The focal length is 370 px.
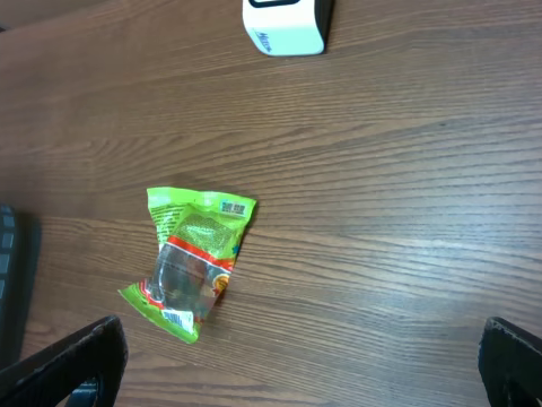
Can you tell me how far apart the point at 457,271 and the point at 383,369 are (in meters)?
0.12

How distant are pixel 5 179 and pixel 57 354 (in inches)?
30.13

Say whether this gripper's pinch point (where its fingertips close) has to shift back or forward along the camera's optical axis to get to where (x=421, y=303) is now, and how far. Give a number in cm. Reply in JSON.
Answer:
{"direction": "forward", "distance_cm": 23.5}

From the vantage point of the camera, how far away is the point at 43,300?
584 millimetres

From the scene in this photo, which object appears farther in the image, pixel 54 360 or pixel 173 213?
pixel 173 213

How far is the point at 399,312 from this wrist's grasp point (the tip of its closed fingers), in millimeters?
277

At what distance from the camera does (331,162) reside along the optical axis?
0.40 metres

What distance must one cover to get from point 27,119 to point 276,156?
1.750 ft

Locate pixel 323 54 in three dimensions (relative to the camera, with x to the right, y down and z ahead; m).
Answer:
(0.063, -0.176, 0.428)

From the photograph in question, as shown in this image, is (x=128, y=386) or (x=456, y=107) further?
(x=128, y=386)

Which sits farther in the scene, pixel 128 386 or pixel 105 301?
pixel 105 301

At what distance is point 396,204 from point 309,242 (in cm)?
10.0

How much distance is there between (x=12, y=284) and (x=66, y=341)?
606mm

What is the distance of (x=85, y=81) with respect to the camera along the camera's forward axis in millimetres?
640

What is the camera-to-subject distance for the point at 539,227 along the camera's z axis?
0.968 ft

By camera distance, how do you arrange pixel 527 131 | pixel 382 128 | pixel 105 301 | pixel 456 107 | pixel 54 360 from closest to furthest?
1. pixel 54 360
2. pixel 527 131
3. pixel 456 107
4. pixel 382 128
5. pixel 105 301

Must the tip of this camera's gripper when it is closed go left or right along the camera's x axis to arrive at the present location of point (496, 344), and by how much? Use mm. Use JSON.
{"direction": "right", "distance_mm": 46}

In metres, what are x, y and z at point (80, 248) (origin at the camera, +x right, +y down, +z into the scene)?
(-0.281, 0.066, 0.566)

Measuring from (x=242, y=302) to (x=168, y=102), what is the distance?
303mm

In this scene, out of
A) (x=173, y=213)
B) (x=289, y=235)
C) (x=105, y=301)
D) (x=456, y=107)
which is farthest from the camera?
(x=105, y=301)

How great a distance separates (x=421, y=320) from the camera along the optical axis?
0.33 meters

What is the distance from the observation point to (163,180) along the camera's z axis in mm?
512

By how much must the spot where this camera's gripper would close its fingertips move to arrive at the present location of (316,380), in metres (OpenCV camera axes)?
(0.039, 0.143, 0.270)

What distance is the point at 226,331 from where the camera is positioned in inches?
16.67

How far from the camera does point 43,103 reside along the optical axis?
686 millimetres

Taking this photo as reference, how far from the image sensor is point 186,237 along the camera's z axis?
41.9 cm

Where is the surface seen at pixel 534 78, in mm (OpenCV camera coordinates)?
(243, -115, 316)
